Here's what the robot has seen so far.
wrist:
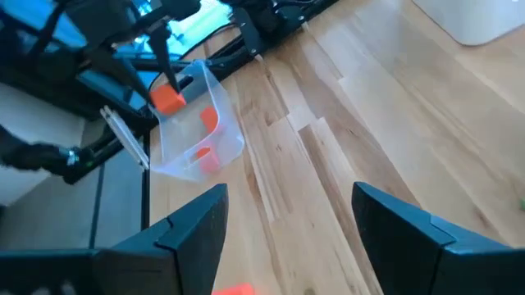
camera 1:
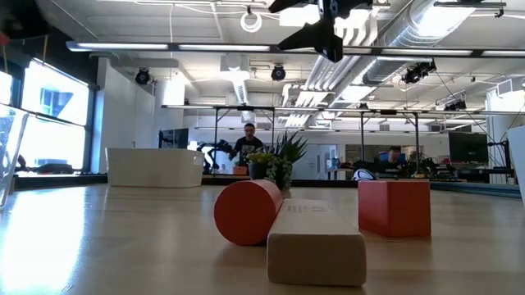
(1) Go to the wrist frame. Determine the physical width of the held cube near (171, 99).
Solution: Approx. 0.034 m.
